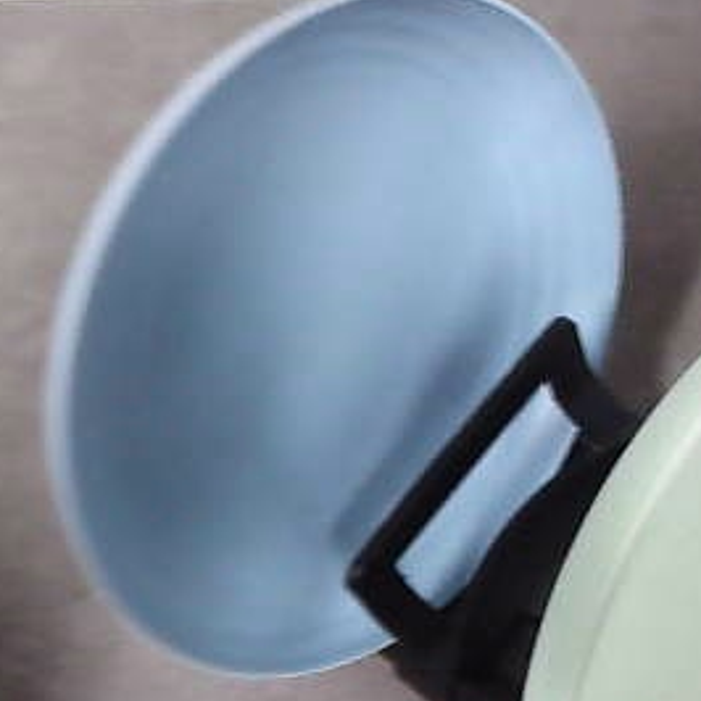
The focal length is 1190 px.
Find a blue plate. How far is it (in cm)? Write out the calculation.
Pixel: (362, 209)
Edges: (108, 594), (534, 27)
Span in the image = √((534 - 108)² + (594 - 27)²) = 709 px
True span ≈ 19.0 cm
Distance from the camera = focal length × true span / span in the image = 1190 × 19.0 / 709 = 31.9 cm
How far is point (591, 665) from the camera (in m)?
0.225
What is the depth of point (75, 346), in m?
0.283
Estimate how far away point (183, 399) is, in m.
0.326
